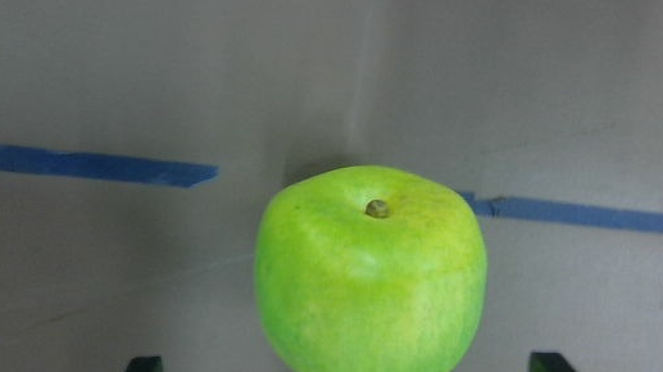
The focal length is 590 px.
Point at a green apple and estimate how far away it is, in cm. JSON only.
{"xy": [371, 253], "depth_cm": 17.7}
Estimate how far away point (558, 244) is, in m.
0.267
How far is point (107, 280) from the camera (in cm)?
23.3
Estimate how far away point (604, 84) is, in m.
0.256
